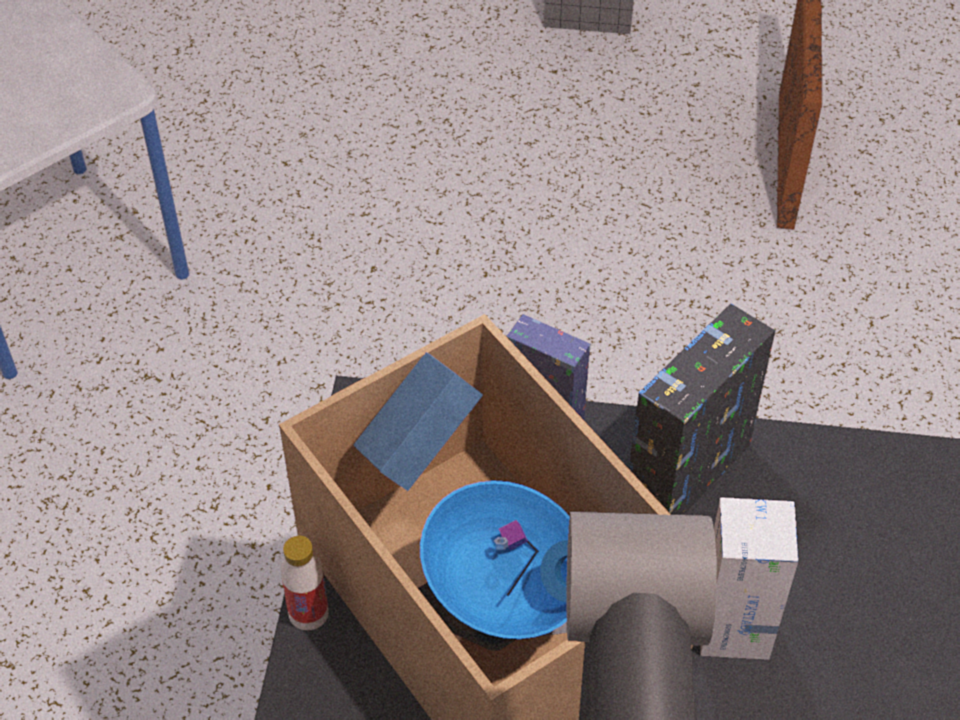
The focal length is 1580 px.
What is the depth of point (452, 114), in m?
3.364
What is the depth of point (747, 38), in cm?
351.8
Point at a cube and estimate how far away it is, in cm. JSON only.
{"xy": [513, 534], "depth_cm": 164.3}
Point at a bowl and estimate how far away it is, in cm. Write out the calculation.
Location: (491, 570)
Endpoints: (491, 634), (496, 481)
Span in pixels = √((496 - 491)² + (634 - 481)²) = 153 px
Real span ≈ 16.3 cm
Depth = focal length × real span / span in pixels = 1580 × 16.3 / 153 = 168.3 cm
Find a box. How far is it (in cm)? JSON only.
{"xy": [751, 575], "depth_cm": 157.4}
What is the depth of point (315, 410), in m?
1.641
